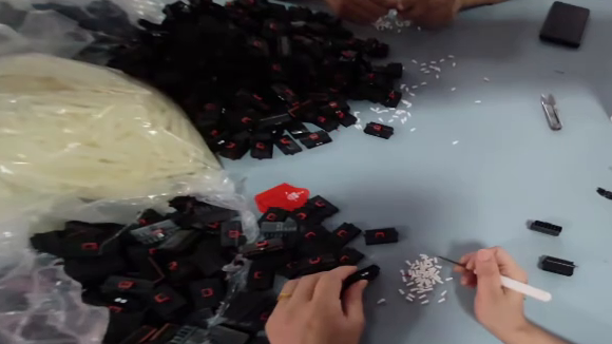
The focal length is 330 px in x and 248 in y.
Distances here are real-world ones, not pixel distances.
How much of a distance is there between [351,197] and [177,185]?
0.16m

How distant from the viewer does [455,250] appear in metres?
0.36

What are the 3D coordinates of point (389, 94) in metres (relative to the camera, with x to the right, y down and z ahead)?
(0.118, -0.158, 0.550)

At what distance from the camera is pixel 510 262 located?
26.2cm

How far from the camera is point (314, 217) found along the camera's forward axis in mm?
438

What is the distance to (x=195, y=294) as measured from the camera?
0.40 meters

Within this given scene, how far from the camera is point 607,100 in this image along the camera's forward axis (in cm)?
44.4

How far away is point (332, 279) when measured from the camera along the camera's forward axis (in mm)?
312

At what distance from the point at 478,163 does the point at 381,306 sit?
0.903ft

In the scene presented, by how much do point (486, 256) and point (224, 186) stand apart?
0.31m

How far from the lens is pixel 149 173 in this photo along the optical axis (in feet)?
1.61

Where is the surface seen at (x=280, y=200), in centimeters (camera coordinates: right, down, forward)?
(-3.0, 4.7, 48.1)

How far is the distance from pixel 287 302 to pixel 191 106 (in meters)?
0.37

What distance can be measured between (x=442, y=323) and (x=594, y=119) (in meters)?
0.46

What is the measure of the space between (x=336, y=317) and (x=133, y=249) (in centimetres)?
23.5

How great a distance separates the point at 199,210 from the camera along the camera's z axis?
45.0 cm

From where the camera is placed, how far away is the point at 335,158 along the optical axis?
506 mm

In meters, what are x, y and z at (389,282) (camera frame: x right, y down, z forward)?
(0.074, 0.155, 0.362)
